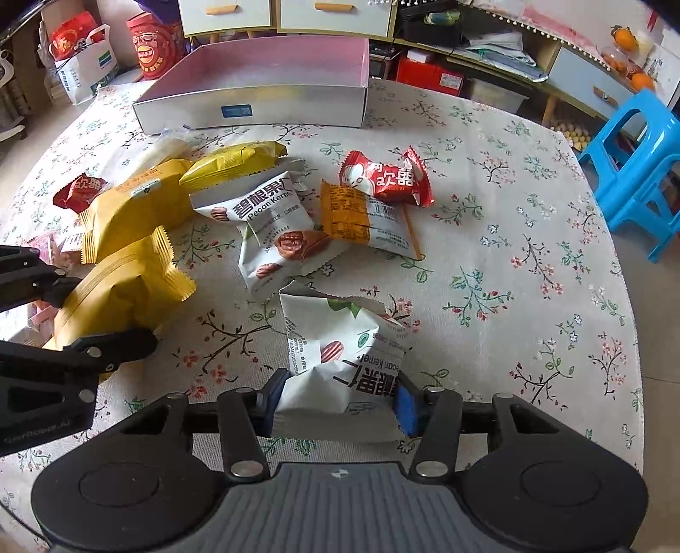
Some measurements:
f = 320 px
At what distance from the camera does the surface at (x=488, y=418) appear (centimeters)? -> 8.2 centimeters
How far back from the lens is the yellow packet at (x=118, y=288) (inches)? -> 5.1 inches
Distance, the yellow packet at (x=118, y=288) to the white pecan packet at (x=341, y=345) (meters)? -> 0.114 meters
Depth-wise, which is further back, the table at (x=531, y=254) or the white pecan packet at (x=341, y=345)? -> the table
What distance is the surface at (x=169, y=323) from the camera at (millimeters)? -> 181 millimeters
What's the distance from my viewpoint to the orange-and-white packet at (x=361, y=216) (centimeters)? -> 20.1 centimeters
